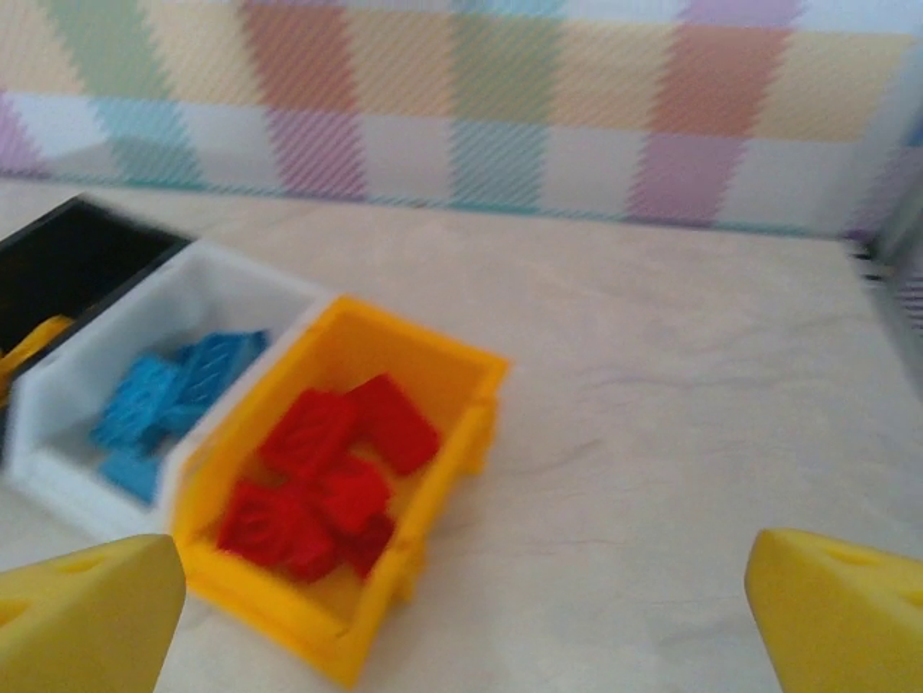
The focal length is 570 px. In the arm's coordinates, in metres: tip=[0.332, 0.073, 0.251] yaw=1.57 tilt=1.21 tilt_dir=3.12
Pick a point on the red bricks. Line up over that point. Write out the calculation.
Red bricks: pixel (325, 475)
Where the gripper would land: below the image
Gap right in the image ≈ -0.070 m
Gap up in the image ≈ 0.126 m
Image right, in the arm's axes = (cos(yaw), sin(yaw)) = (cos(1.57), sin(1.57)) = (0.001, 1.000)
Image up, in the arm's axes = (-sin(yaw), cos(yaw)) = (-1.000, 0.001)
Move = gap right × image right + gap up × image up = -0.070 × (0.001, 1.000) + 0.126 × (-1.000, 0.001) = (-0.126, -0.070) m
Goal = tip + move = (0.332, 0.073) + (-0.126, -0.070) = (0.206, 0.003) m
Distance to move = √((-0.126)² + (-0.070)²) = 0.144 m
Lined up already (within 0.02 m)? 0.144 ≥ 0.02, so no
